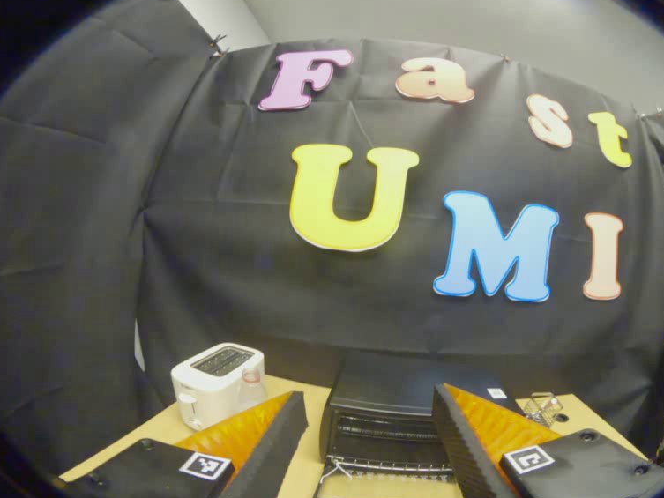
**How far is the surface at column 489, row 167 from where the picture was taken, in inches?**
27.5

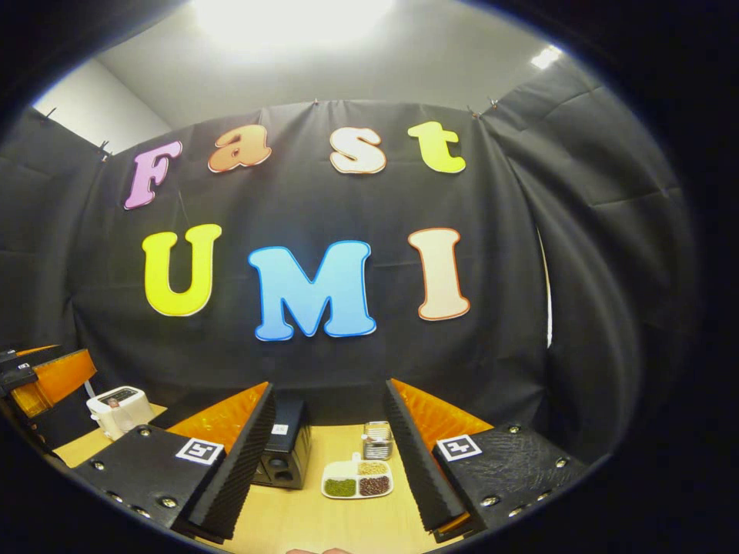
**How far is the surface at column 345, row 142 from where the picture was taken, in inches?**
31.3

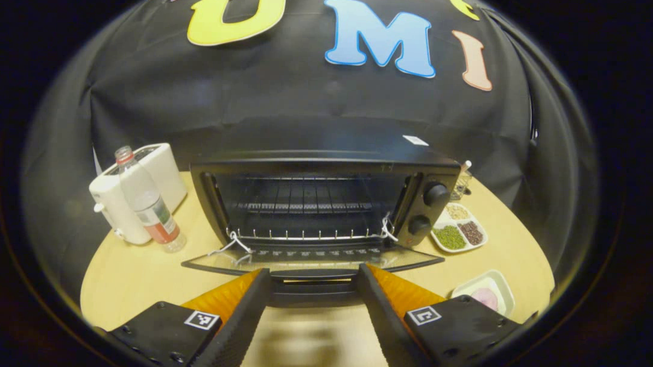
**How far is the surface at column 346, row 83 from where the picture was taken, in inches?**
17.7

